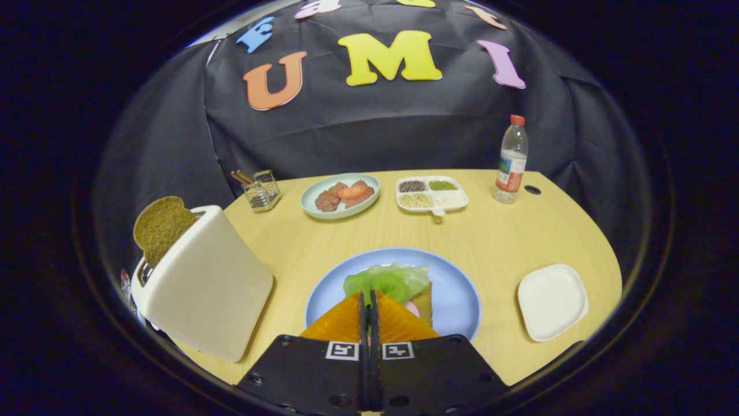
Of the spot at (335, 282) and the spot at (447, 252), the camera is farther from the spot at (447, 252).
The distance of the spot at (424, 166) from the spot at (223, 199) is about 0.95 m.
The estimated depth of the spot at (223, 199) from the camera is 0.69 m.
Of the pair the spot at (247, 134) and the spot at (238, 210), the one farther out is the spot at (247, 134).
The estimated depth of the spot at (287, 177) from the camera is 0.75 m.
The estimated depth of the spot at (424, 166) from the camera is 0.68 m.
